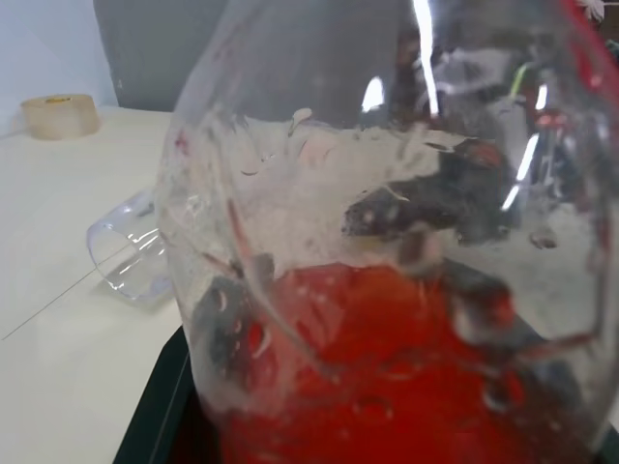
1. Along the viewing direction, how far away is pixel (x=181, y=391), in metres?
0.066 m.
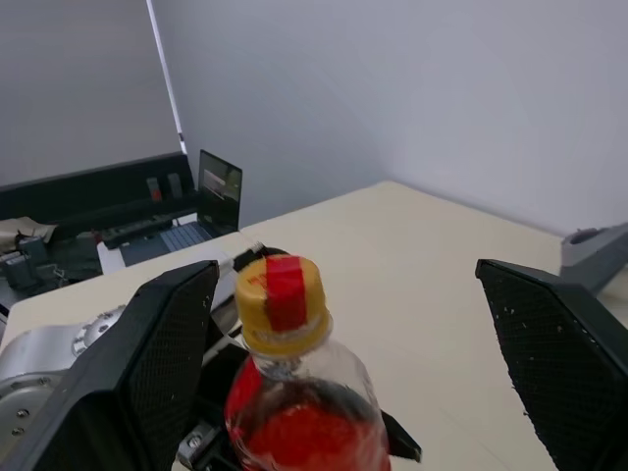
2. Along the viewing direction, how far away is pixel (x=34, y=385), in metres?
0.201 m.
